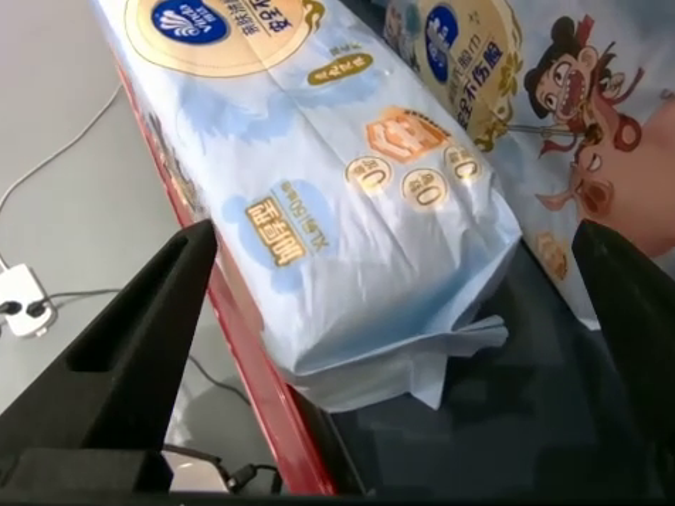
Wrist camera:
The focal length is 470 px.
Estimate the real-world distance between the surface at (546, 404) and the surface at (221, 418). [inches] Tell me briefly.
40 in
Estimate the real-world distance between the surface at (421, 199) and the surface at (151, 70). [inches] Tell me briefly.
3 in
Estimate the real-world distance between the surface at (238, 31) and the surface at (44, 55). [inches] Tell me briefly.
66 in
